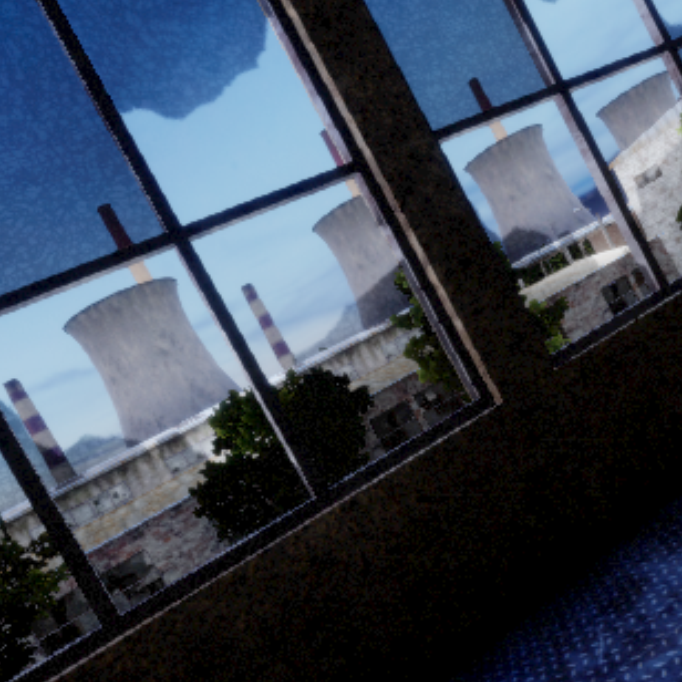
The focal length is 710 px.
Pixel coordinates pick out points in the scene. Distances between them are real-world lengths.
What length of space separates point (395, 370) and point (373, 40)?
83.9 ft

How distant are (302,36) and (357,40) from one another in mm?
259

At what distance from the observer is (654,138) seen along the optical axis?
50665 millimetres

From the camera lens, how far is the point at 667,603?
2.55 m

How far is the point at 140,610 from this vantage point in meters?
2.81

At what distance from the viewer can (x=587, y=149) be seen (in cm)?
385

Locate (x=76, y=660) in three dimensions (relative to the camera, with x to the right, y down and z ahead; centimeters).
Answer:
(-95, 118, 272)

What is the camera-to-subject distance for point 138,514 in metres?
24.6

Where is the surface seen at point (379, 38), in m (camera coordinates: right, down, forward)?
(0.22, -1.45, 3.53)

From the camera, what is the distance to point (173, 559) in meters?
23.0

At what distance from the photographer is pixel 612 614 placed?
2713mm

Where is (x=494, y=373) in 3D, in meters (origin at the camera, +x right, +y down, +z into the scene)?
(0.75, 0.16, 3.33)

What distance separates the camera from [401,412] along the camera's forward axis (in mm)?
35556

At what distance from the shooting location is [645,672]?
2.23 metres
